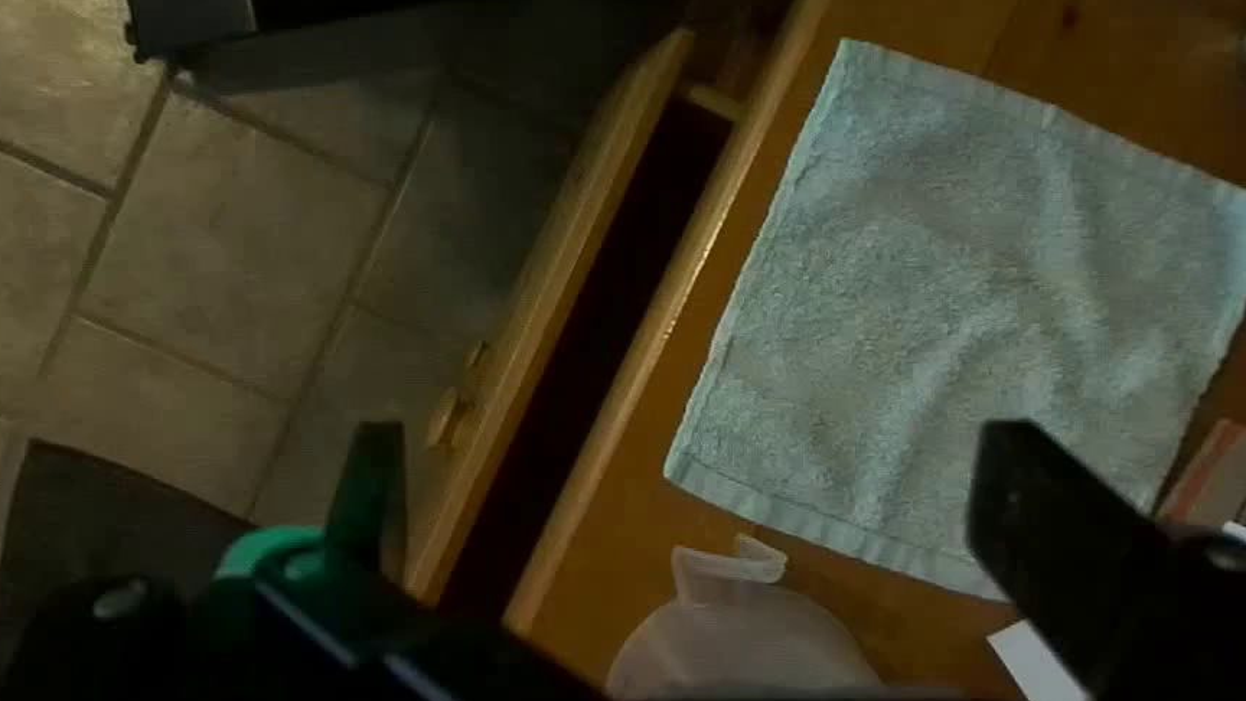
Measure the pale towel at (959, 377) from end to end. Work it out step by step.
Physical size ≈ 21.8 cm
Edge pixels: (880, 564), (1071, 117)
Size in the image = √((1071 - 880)² + (564 - 117)²) = 486 px
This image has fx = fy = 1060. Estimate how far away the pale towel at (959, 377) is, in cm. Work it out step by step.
Depth = focal length × physical size / size in the image = 1060 × 21.8 / 486 = 47.5 cm
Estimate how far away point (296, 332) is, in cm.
143.4
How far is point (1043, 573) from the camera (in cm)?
14.0
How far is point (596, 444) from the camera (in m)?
0.51
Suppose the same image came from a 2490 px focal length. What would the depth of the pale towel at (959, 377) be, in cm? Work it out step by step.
Depth = focal length × physical size / size in the image = 2490 × 21.8 / 486 = 111.7 cm
